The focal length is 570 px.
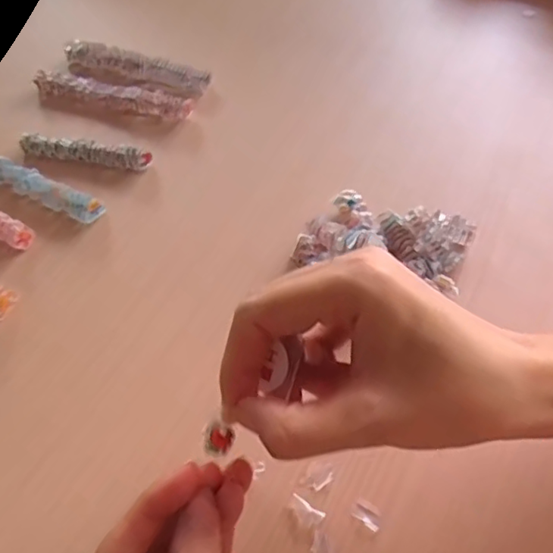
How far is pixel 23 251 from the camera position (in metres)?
0.361

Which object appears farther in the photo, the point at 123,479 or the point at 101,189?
the point at 101,189

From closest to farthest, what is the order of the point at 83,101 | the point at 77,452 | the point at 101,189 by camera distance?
the point at 77,452
the point at 101,189
the point at 83,101

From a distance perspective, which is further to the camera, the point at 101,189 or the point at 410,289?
the point at 101,189

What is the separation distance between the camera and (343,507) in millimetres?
270

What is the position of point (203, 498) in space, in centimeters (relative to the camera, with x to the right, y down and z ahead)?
(-2.7, 8.2, 21.2)

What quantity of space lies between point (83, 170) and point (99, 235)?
6.2cm

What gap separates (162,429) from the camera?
1.082ft

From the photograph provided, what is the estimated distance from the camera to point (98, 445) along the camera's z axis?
1.042ft

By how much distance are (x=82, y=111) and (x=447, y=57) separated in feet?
0.998

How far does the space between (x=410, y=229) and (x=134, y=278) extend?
17.4 centimetres

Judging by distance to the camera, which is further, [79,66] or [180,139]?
[79,66]

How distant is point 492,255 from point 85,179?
276 millimetres

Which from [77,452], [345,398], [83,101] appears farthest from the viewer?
[83,101]

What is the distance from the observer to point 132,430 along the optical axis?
32.5 cm

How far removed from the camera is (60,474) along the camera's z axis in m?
0.307

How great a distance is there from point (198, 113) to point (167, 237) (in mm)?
117

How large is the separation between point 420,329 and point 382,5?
43.0 centimetres

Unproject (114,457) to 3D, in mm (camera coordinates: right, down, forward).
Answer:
(-90, 101, 318)

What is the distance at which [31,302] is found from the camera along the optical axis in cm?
34.1

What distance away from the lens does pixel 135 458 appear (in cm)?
32.1

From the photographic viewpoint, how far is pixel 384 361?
20.1 cm

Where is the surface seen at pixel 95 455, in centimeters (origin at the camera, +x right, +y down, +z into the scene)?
(-10.0, 9.9, 31.6)
